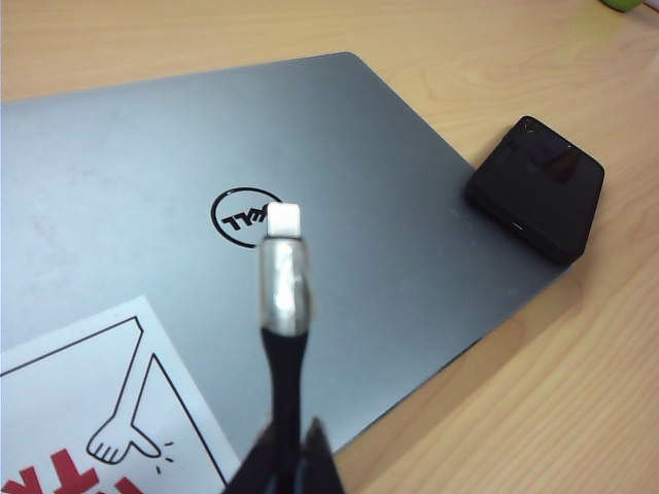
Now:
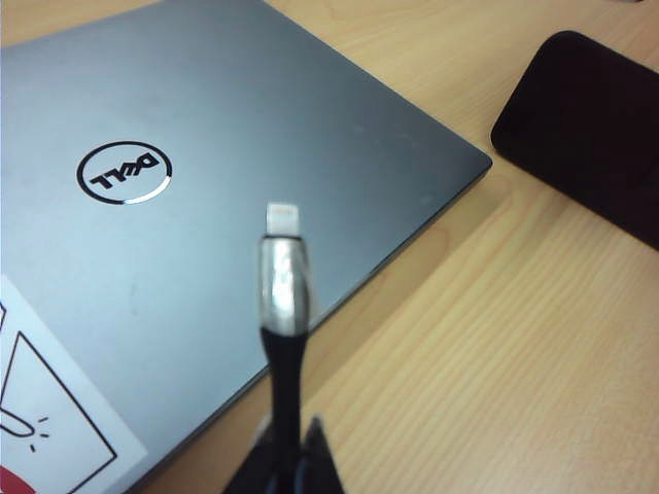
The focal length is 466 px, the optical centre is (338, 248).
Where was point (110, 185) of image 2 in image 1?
[238, 228]
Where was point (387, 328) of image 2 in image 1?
[464, 409]
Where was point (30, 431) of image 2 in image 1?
[157, 453]
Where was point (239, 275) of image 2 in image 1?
[343, 334]
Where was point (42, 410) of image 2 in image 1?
[168, 434]
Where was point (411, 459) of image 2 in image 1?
out of view
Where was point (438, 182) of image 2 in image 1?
[523, 276]
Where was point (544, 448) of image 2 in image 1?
out of view
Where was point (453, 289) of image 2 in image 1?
[526, 382]
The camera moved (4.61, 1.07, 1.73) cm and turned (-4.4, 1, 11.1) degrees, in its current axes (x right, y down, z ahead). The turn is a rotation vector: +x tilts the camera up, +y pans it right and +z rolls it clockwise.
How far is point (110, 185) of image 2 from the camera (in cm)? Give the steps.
Match in image 1: (238, 228)
Lens distortion: small
Without the rotation = (238, 228) rotated by (4.4, -1, -11.1) degrees = (224, 213)
Parallax in x = 224 - 110 = 114 px
Pixels from centre = 224 - 338 = -114 px
Depth = (focal length · move right - pixels from centre · move ahead) / parallax = (466 · 4.61 - (-114) · 1.73) / 114 = (2148.26 - (-197.22)) / 114 = 2345.48 / 114 = 20.6 cm
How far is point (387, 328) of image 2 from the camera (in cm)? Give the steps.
Match in image 1: (464, 409)
Lens distortion: small
Without the rotation = (464, 409) rotated by (4.4, -1, -11.1) degrees = (477, 344)
Parallax in x = 477 - 387 = 90 px
Pixels from centre = 477 - 338 = 139 px
Depth = (focal length · move right - pixels from centre · move ahead) / parallax = (466 · 4.61 - 139 · 1.73) / 90 = (2148.26 - 240.47) / 90 = 1907.79 / 90 = 21.2 cm
